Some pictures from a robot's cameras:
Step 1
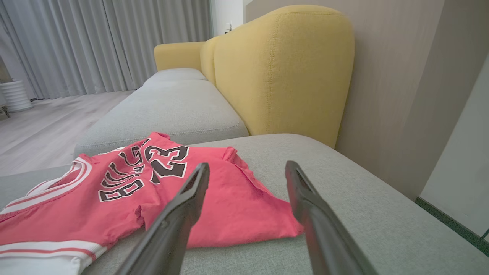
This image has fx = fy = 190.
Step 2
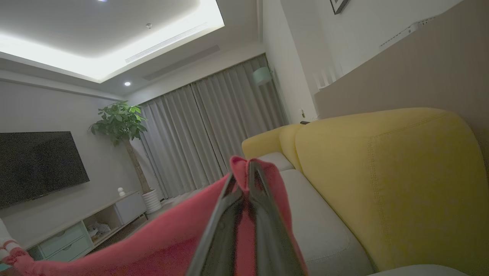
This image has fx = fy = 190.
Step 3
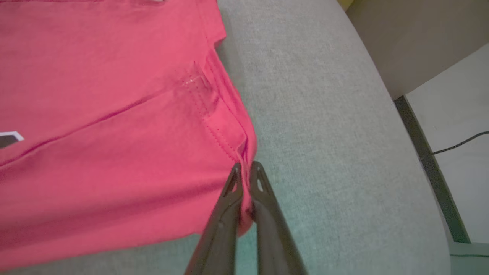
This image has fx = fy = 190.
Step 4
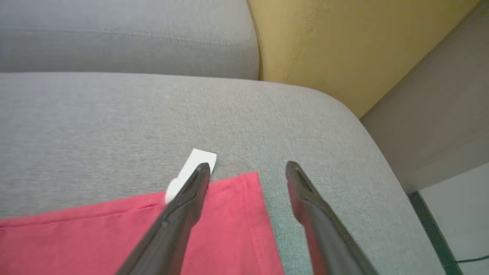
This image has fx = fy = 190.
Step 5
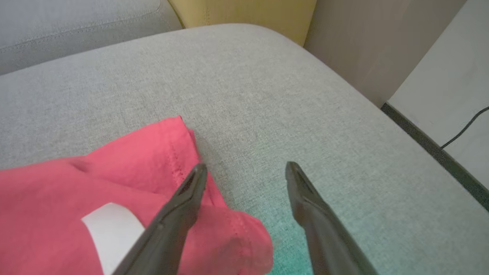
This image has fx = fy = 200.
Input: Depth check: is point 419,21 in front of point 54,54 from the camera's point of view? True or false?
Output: False
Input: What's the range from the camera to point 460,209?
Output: 147 millimeters
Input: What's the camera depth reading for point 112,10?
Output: 387 millimeters
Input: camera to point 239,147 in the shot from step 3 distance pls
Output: 140 millimeters
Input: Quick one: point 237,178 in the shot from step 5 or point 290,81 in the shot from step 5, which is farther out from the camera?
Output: Point 290,81 in the shot from step 5
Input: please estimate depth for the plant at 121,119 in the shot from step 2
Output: 2977 millimeters
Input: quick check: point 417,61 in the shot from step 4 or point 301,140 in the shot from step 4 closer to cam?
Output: Point 301,140 in the shot from step 4
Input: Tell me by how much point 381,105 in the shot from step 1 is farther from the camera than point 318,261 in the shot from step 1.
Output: 479 millimeters
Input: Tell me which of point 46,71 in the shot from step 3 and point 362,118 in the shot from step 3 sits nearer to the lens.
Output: Point 46,71 in the shot from step 3
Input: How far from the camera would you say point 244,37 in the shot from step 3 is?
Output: 184 millimeters
